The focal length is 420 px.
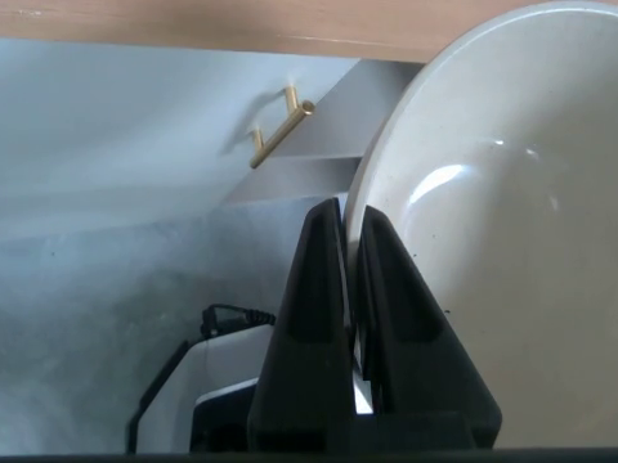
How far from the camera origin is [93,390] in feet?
2.760

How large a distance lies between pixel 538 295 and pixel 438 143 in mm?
73

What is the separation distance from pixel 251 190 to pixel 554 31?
81.6 cm

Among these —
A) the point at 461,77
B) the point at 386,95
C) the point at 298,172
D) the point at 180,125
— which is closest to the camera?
the point at 461,77

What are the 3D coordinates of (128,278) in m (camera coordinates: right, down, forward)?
(-0.383, 0.100, 0.889)

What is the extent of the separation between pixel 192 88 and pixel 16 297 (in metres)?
0.734

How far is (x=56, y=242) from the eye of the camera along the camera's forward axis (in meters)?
0.838

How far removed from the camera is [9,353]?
2.579 feet

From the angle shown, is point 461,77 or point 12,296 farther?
point 12,296

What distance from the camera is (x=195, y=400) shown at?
2.269 ft

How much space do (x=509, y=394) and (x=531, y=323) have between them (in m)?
0.029

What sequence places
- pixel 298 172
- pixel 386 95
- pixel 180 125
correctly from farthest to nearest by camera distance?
pixel 298 172 → pixel 386 95 → pixel 180 125

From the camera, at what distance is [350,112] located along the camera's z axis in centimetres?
70.9

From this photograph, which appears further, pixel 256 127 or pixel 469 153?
pixel 256 127

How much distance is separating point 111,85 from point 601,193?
274 mm

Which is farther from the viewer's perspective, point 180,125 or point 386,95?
point 386,95

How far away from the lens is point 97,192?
1.694 ft

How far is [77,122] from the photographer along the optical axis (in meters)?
0.312

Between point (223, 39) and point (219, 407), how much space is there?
25.48 inches

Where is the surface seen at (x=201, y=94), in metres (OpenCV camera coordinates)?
(-0.077, -0.099, 0.304)

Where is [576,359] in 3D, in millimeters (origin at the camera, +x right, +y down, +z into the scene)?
(99, 47, 151)

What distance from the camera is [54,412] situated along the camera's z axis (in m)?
0.810

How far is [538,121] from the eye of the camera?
0.148m
